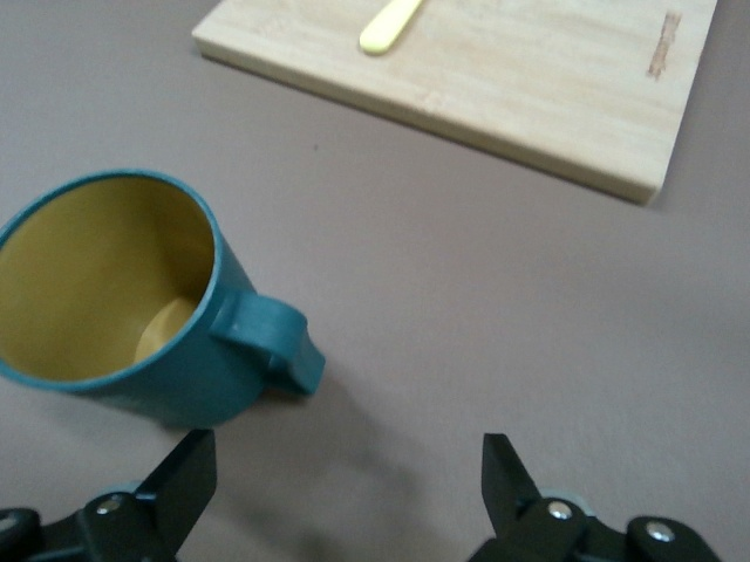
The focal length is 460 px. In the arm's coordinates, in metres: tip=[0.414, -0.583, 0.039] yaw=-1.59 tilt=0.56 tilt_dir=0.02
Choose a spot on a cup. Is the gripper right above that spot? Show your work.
Cup: pixel (117, 293)
Going straight down, the gripper lands at: (359, 470)
Gap right in the picture ≈ -0.108 m
Gap up in the picture ≈ 0.074 m
Picture right, in the arm's axes = (cos(yaw), sin(yaw)) = (cos(-1.59), sin(-1.59)) = (-0.019, -1.000)
Picture up, in the arm's axes = (-sin(yaw), cos(yaw)) = (1.000, -0.019)
Move = gap right × picture right + gap up × picture up = -0.108 × (-0.019, -1.000) + 0.074 × (1.000, -0.019) = (0.076, 0.107) m
New position = tip + move = (0.414, -0.583) + (0.076, 0.107) = (0.490, -0.476) m
Length of the move = √(0.076² + 0.107²) = 0.131 m
Lined up (within 0.02 m)? 0.131 ≥ 0.02, so no
